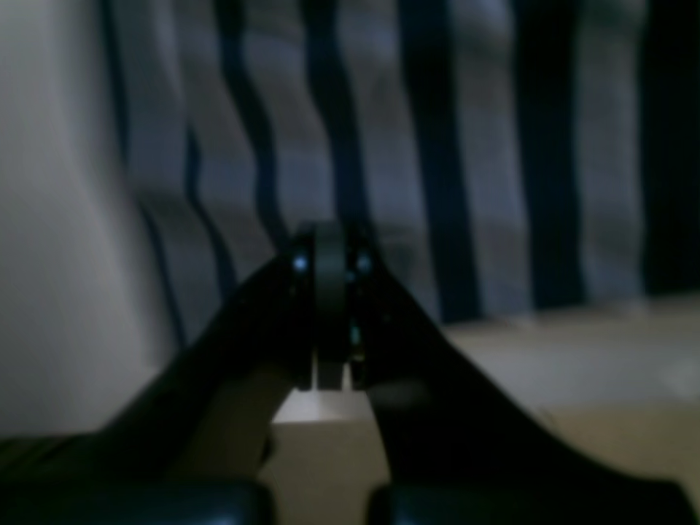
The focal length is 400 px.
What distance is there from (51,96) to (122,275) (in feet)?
0.245

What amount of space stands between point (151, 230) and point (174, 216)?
0.54 inches

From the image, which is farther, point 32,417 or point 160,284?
point 32,417

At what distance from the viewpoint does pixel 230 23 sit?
12.6 cm

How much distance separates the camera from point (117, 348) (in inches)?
7.14

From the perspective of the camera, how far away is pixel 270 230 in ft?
0.485

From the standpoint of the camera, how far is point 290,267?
9.6 centimetres

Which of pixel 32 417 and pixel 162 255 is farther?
pixel 32 417

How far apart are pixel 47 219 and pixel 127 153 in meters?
0.062

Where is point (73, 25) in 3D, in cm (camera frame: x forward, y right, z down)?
(13.5, -9.9, -8.5)

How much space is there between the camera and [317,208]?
14.6cm

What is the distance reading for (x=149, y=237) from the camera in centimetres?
15.4

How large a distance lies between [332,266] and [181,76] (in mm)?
91

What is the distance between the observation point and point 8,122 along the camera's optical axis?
157 mm

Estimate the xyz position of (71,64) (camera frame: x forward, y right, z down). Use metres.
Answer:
(0.139, -0.103, -0.073)

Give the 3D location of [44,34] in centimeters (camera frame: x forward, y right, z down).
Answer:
(14.0, -11.3, -8.5)

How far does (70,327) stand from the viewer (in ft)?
0.618

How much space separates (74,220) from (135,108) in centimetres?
6.3

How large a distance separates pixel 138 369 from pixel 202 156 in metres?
0.108

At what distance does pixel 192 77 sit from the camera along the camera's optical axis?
132 millimetres

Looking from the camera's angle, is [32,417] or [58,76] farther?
[32,417]
